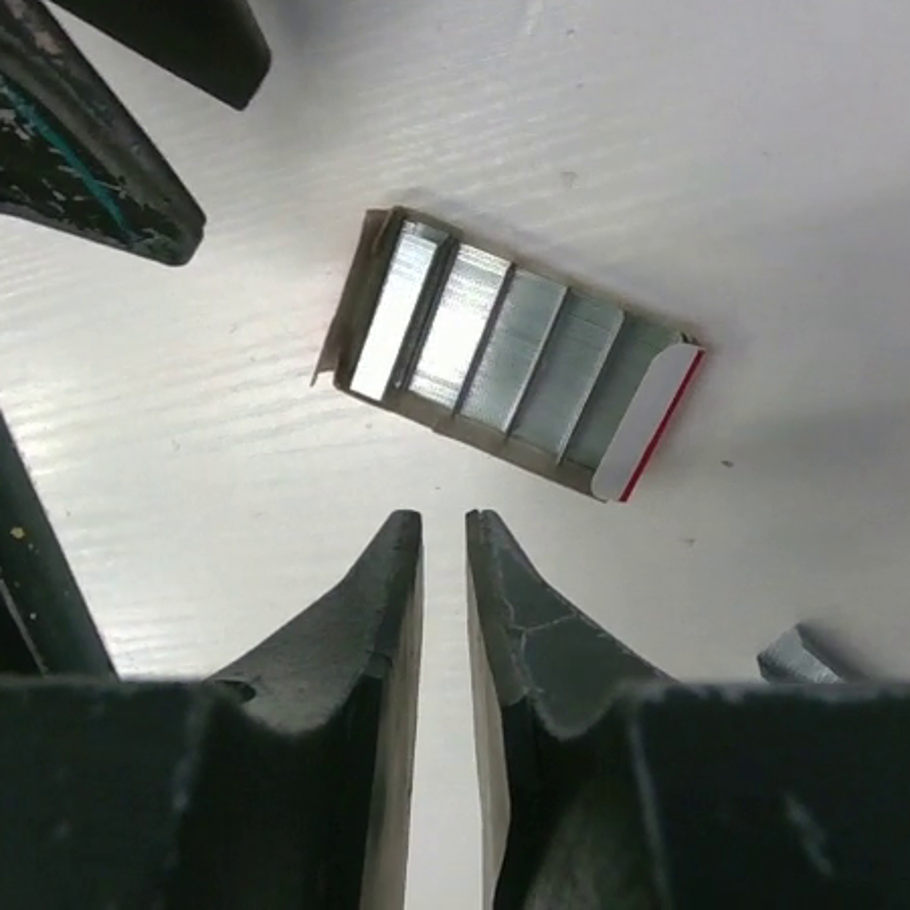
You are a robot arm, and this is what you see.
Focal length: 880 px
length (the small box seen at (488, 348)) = 0.075 meters
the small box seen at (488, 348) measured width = 0.042 meters
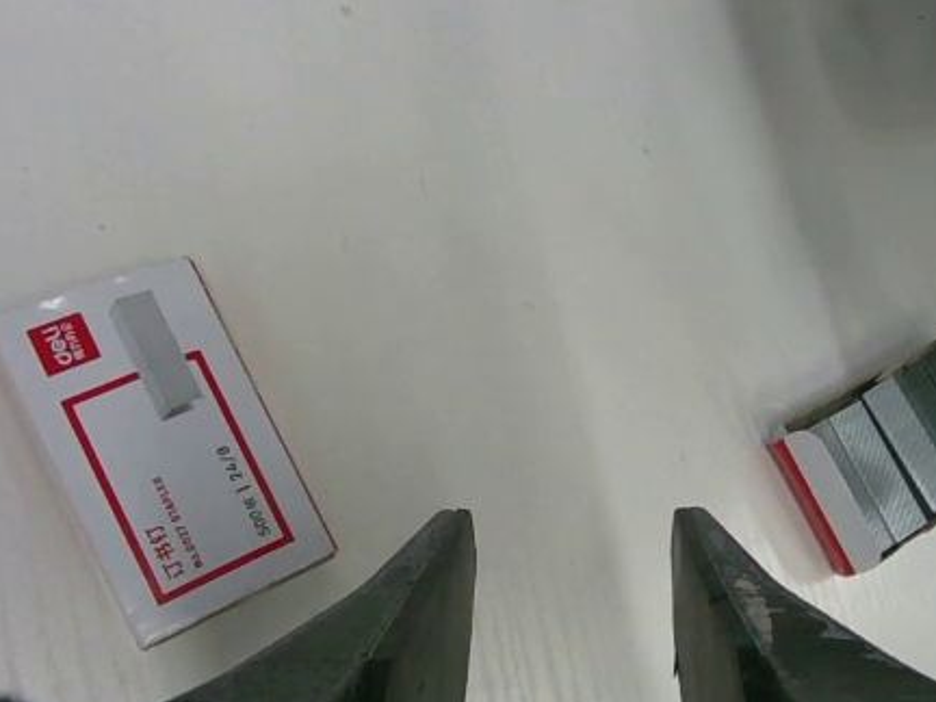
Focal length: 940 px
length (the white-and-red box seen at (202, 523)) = 0.068 meters
